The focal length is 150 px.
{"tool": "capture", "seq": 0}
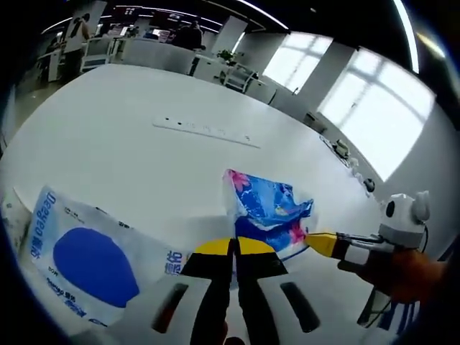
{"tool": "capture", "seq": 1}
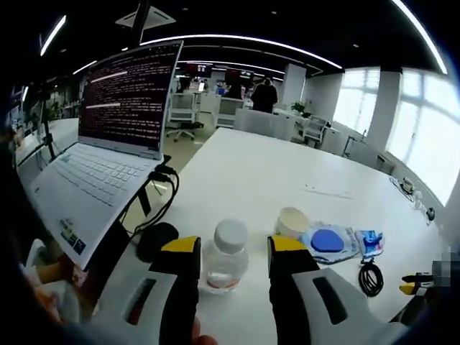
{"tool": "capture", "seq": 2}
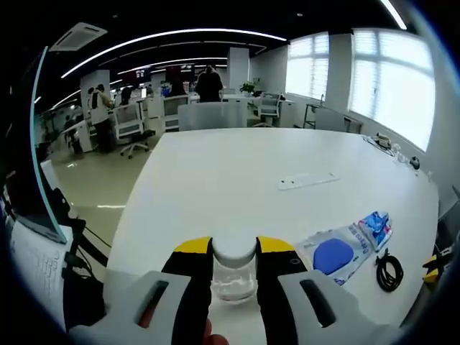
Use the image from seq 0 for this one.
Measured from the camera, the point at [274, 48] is 328.1cm away.
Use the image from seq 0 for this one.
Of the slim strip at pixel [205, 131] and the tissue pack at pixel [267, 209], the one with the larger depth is the slim strip.
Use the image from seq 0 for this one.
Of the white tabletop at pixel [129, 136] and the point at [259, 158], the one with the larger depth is the point at [259, 158].
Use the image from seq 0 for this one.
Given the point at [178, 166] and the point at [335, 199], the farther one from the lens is the point at [335, 199].
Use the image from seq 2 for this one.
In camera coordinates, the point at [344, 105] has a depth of 207.8cm.
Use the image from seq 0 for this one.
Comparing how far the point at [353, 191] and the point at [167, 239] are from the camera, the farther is the point at [353, 191].
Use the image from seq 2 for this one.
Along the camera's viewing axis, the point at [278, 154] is 62.2cm out.
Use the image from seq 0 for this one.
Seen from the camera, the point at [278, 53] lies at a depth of 317.1cm.
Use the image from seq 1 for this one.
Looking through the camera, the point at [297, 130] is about 323.8cm away.
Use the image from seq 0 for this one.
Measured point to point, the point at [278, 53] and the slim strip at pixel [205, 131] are 446.6cm apart.
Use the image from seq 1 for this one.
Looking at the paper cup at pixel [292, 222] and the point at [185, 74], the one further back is the point at [185, 74].
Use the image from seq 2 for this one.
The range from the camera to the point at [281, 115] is 310.5cm.
